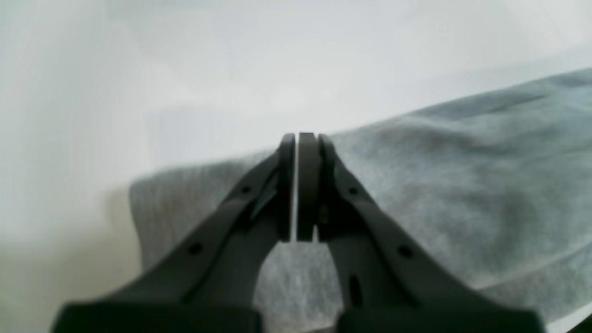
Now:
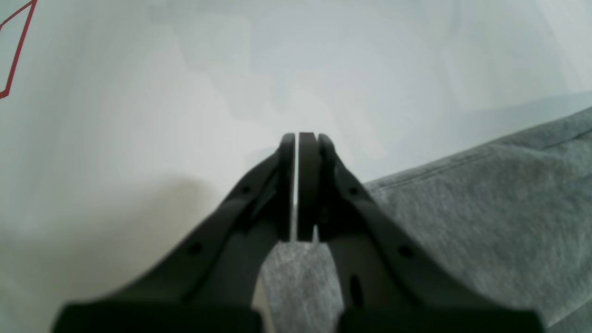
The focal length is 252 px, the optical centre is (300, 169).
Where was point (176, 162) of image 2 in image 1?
[102, 111]
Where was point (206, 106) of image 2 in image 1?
[131, 51]
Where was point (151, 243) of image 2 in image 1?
[78, 195]
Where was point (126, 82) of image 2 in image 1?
[44, 31]
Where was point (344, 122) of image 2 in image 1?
[275, 60]
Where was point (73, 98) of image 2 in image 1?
out of view
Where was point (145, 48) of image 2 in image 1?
out of view
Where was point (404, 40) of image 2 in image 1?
out of view
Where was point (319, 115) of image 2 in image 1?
[250, 54]
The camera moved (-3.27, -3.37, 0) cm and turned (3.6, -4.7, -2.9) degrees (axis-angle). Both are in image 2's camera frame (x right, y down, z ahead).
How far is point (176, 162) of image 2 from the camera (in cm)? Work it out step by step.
In image 1: (102, 111)
Lens distortion: small
Without the rotation = (102, 111) rotated by (-3.6, 4.7, 2.9) degrees = (138, 122)
Parallax in y = 122 - 162 = -40 px
Pixels from centre = 122 - 169 = -47 px
Depth = (focal length * move down - pixels from centre * move ahead) / parallax = (252 * (-3.37) - (-47) * 0) / (-40) = (-849.24 - 0) / (-40) = -849.24 / (-40) = 21.2 cm
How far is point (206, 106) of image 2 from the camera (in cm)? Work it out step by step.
In image 1: (131, 51)
Lens distortion: small
Without the rotation = (131, 51) rotated by (-3.6, 4.7, 2.9) degrees = (169, 68)
Parallax in y = 68 - 106 = -38 px
Pixels from centre = 68 - 169 = -101 px
Depth = (focal length * move down - pixels from centre * move ahead) / parallax = (252 * (-3.37) - (-101) * 0) / (-38) = (-849.24 - 0) / (-38) = -849.24 / (-38) = 22.3 cm
